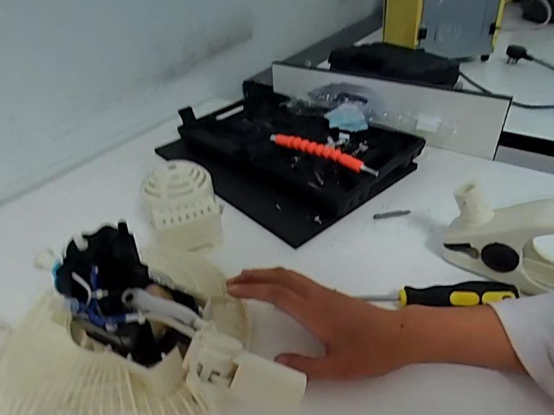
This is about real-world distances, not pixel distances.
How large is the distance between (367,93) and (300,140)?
0.499 ft

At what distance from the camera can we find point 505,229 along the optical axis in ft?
1.250

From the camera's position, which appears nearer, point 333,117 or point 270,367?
point 270,367

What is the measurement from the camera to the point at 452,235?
42.3 centimetres

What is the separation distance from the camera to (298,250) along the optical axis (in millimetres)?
474

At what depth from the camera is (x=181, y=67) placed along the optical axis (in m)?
0.794

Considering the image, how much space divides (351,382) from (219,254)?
9.17 inches

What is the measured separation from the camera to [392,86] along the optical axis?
2.025ft

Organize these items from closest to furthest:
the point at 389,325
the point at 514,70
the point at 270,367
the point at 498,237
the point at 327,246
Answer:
the point at 270,367
the point at 389,325
the point at 498,237
the point at 327,246
the point at 514,70

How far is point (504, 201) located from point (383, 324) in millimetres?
365

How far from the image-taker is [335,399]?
12.18 inches

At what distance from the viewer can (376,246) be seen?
0.469 metres

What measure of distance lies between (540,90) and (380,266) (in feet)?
1.730

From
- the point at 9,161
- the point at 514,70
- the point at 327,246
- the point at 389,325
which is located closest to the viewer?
the point at 389,325

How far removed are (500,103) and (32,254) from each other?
28.37 inches

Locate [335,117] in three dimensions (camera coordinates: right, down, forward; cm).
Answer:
(9.4, -14.4, 65.6)

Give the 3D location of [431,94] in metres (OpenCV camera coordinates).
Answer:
(0.222, -0.162, 0.584)

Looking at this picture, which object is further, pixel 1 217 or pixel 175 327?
pixel 1 217

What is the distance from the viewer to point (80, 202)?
0.645m

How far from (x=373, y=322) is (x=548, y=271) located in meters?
0.212

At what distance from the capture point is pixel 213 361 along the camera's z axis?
0.267 metres

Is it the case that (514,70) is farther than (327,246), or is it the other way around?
(514,70)

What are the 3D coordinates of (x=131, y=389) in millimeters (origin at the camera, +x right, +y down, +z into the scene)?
(-106, 132, 298)
